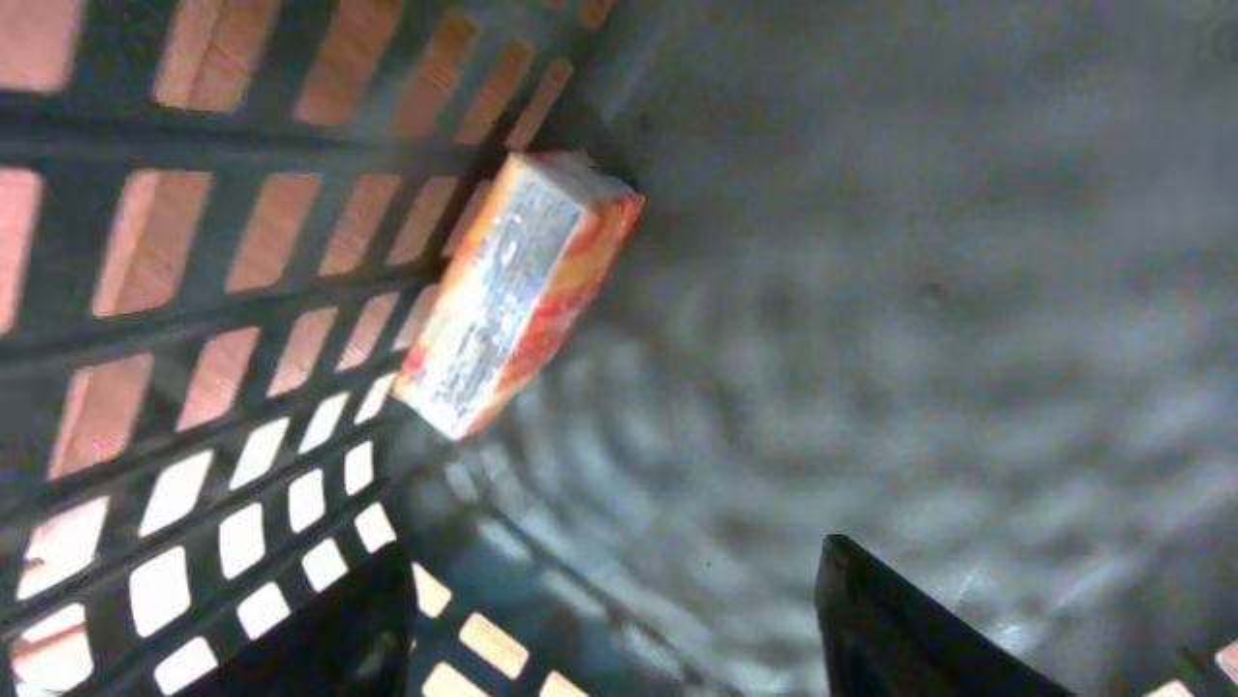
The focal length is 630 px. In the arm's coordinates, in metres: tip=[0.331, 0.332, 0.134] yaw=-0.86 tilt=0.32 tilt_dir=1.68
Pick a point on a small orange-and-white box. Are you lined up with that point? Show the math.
Small orange-and-white box: at (519, 291)
Going straight down, the gripper lands at: (709, 367)
Offset right in the image ≈ -0.039 m
Offset up in the image ≈ 0.031 m
Image right, in the arm's axes = (cos(yaw), sin(yaw)) = (cos(-0.86), sin(-0.86)) = (0.652, -0.758)
Image up, in the arm's axes = (-sin(yaw), cos(yaw)) = (0.758, 0.652)
Move = offset right * image right + offset up * image up = -0.039 * (0.652, -0.758) + 0.031 * (0.758, 0.652) = (-0.002, 0.050) m
Target = tip + move = (0.331, 0.332) + (-0.002, 0.050) = (0.329, 0.382) m
Distance to move = sqrt((-0.002)^2 + 0.050^2) = 0.050 m
Lined up (within 0.02 m)? 0.050 >= 0.02, so no
